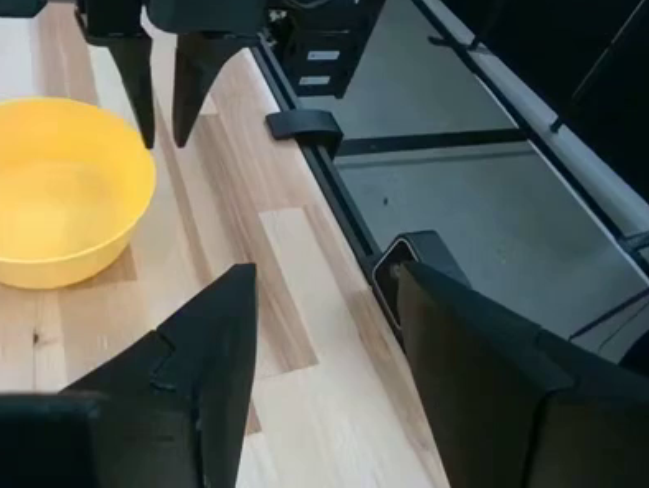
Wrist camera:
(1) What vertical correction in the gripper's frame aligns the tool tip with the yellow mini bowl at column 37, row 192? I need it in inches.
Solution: 2.1 in down
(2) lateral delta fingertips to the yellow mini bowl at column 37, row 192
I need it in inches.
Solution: 6.5 in to the left
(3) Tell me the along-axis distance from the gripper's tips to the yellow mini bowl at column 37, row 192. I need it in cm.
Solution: 21.3 cm
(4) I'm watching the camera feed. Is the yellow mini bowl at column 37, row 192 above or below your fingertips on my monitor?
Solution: above
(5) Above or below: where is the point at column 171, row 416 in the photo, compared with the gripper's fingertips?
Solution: below
